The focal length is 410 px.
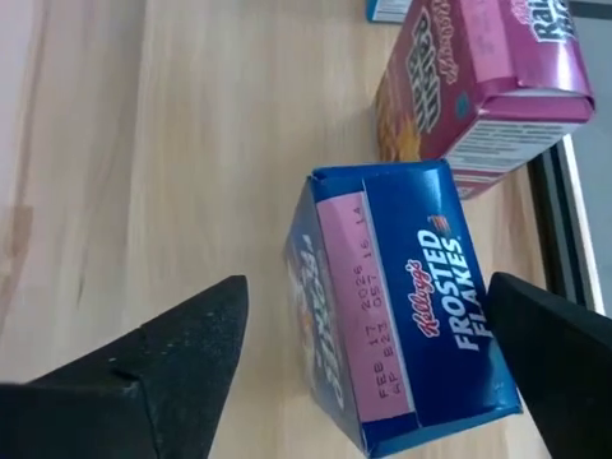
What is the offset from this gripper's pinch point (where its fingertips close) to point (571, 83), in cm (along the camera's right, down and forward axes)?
(6.1, -6.2, 1.0)

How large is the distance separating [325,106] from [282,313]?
0.410 feet

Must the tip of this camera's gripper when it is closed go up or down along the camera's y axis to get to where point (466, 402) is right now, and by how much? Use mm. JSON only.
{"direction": "down", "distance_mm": 23}

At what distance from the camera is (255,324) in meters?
0.22

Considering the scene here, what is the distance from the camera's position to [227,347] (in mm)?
93

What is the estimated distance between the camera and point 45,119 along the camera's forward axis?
289mm

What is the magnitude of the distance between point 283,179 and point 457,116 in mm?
124

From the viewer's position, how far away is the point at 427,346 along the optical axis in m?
0.10

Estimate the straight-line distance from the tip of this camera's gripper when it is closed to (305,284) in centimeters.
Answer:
4.3

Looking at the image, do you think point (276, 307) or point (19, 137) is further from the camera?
point (19, 137)

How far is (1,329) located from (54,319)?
0.03m

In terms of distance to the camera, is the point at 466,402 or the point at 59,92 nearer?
the point at 466,402

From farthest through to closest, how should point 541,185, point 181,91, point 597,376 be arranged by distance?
point 541,185, point 181,91, point 597,376

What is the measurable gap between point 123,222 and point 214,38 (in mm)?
129

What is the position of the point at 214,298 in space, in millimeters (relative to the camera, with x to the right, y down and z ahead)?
(-19, 15, 91)

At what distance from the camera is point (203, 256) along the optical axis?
22.7 centimetres

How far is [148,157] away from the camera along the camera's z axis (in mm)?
240

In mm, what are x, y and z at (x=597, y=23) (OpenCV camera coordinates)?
(1015, -718, 1351)

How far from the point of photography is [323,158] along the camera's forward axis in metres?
0.24

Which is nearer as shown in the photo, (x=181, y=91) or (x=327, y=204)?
(x=327, y=204)

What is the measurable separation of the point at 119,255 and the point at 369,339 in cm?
21.6

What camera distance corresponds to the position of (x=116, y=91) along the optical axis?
297 millimetres

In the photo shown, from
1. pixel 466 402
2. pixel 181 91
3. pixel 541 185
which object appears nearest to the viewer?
pixel 466 402

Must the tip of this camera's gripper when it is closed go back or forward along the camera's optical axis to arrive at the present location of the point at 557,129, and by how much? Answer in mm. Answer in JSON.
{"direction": "forward", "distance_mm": 19}

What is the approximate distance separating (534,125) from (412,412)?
94 millimetres

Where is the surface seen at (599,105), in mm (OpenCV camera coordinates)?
(959, -406, 1268)

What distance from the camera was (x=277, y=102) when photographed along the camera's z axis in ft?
0.82
